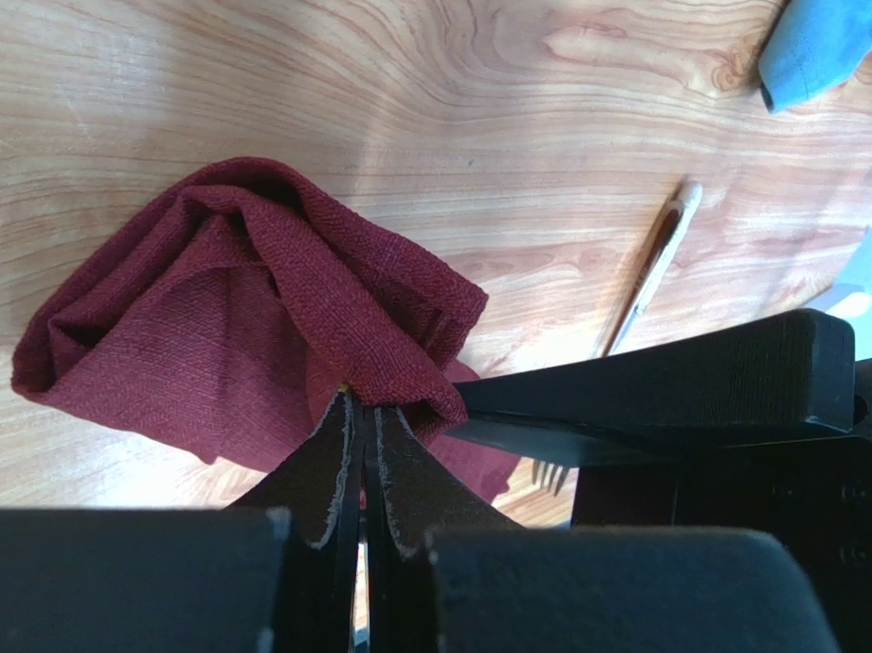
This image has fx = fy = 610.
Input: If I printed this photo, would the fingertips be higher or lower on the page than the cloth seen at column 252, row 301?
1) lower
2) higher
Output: 1
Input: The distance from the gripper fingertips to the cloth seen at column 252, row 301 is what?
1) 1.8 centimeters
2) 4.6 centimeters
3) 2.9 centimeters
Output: 2
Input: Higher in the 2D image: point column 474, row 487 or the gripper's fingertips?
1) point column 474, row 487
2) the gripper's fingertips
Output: 2
